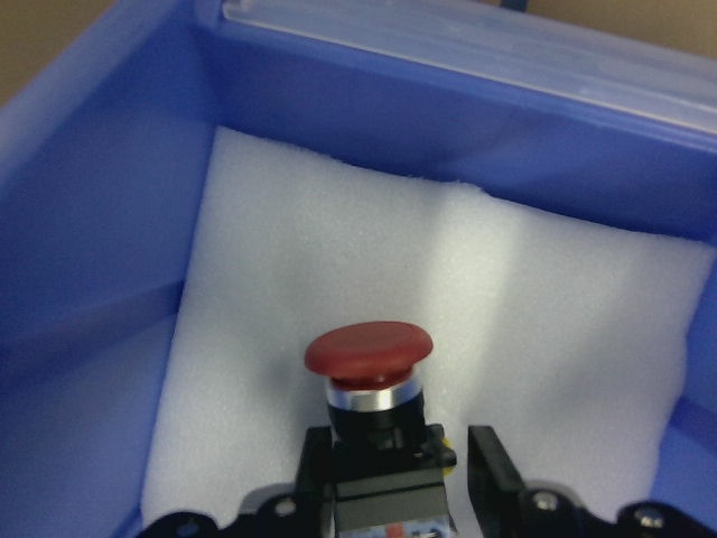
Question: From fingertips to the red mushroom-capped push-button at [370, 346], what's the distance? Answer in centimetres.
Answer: 3.9

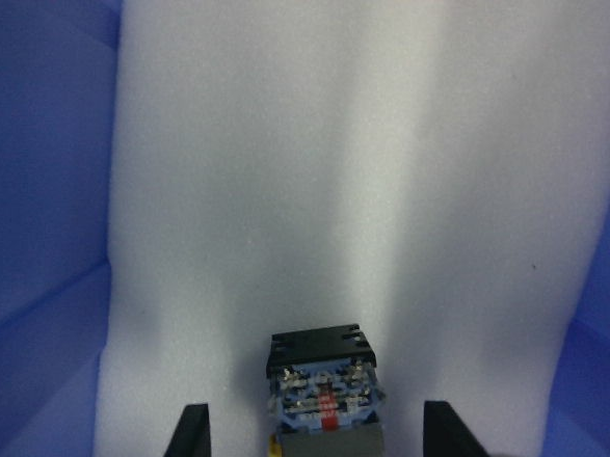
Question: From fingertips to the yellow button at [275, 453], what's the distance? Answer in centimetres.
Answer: 1.7

